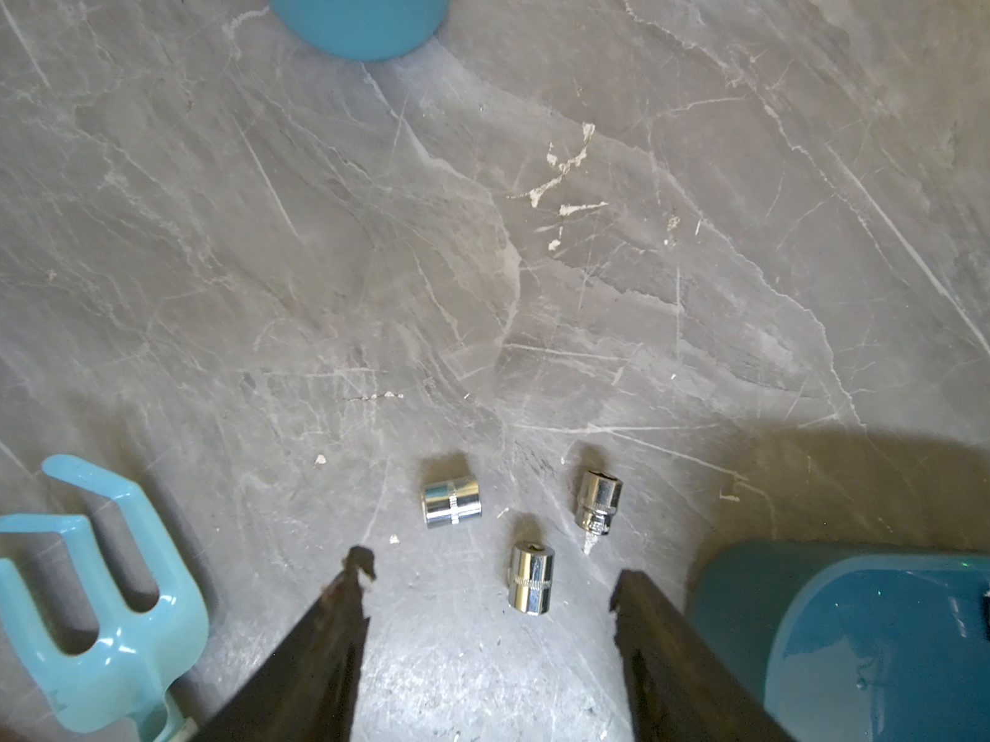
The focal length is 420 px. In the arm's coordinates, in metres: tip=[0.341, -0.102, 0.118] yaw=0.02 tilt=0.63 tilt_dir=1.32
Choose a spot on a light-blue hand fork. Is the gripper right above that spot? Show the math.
Light-blue hand fork: pixel (109, 684)
Spot straight below the gripper: (445, 510)
Error right in the image ≈ -0.133 m
Error up in the image ≈ -0.061 m
Image right, in the arm's axes = (cos(yaw), sin(yaw)) = (cos(0.02), sin(0.02)) = (1.000, 0.020)
Image up, in the arm's axes = (-sin(yaw), cos(yaw)) = (-0.020, 1.000)
Move = error right × image right + error up × image up = -0.133 × (1.000, 0.020) + (-0.061) × (-0.020, 1.000) = (-0.132, -0.064) m
Target = tip + move = (0.341, -0.102) + (-0.132, -0.064) = (0.209, -0.166) m
Length of the move = √((-0.132)² + (-0.064)²) = 0.147 m
Lined up (within 0.02 m)? 0.147 ≥ 0.02, so no
